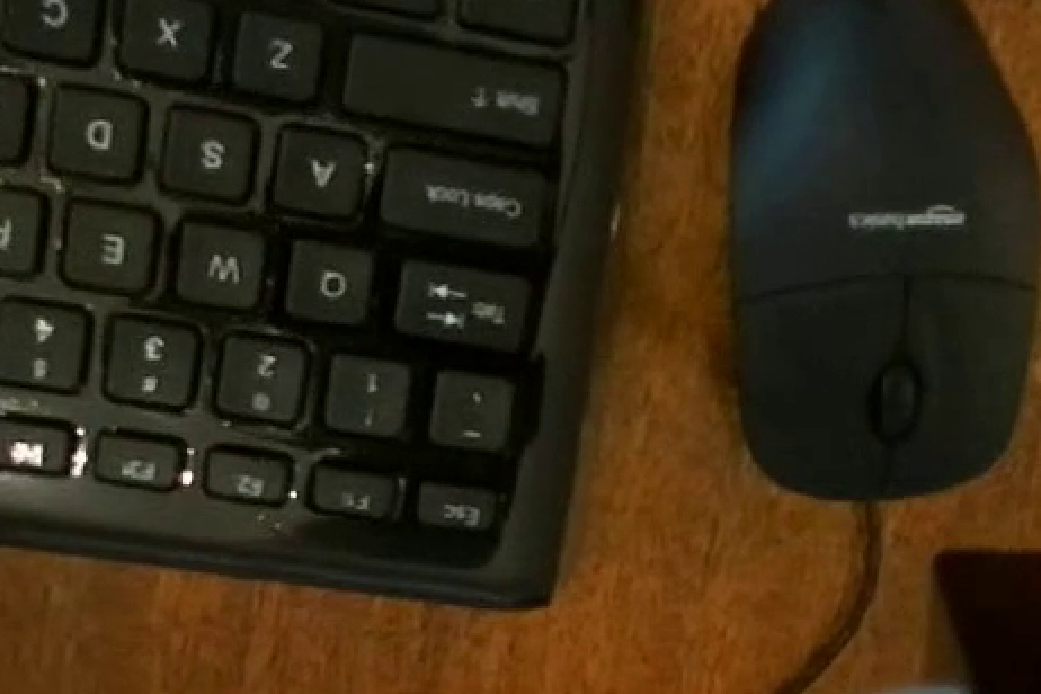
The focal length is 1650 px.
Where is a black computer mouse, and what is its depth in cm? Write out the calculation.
Position in the image: (882, 181)
Edges: (733, 221), (1039, 221)
Span in the image = 1039 - 733 = 306 px
Actual span ≈ 5.7 cm
Distance = focal length * actual span / span in the image = 1650 * 5.7 / 306 = 30.7 cm
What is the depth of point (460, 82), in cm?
29.5
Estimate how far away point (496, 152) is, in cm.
30.1
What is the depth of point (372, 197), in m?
0.297
